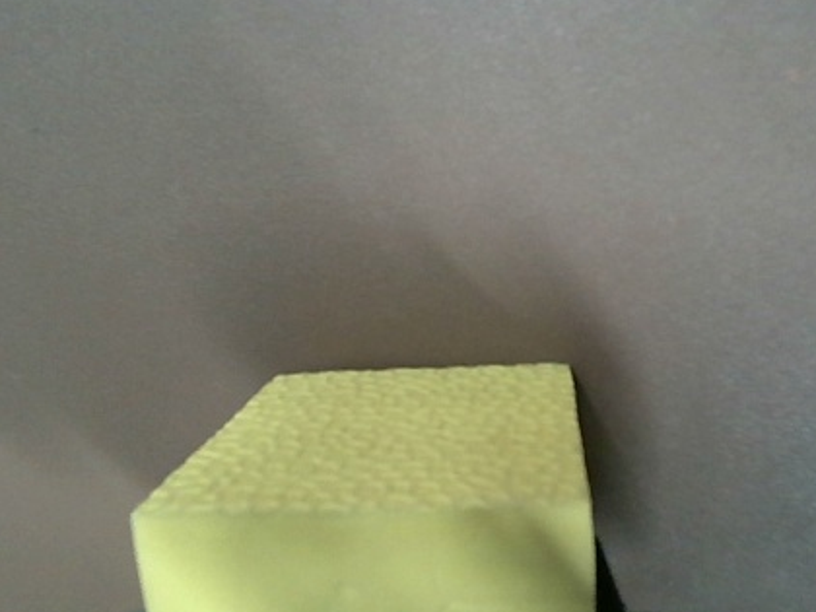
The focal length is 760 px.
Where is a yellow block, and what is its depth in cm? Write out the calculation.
Pixel: (368, 562)
Opposite edges: (140, 576), (592, 563)
Size in pixels = √((592 − 140)² + (576 − 563)²) = 452 px
Real size ≈ 6.0 cm
Depth = focal length × real size ÷ size in pixels = 760 × 6.0 ÷ 452 = 10.1 cm
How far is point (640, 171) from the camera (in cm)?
13.8
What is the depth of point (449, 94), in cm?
13.9
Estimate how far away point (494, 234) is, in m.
0.144
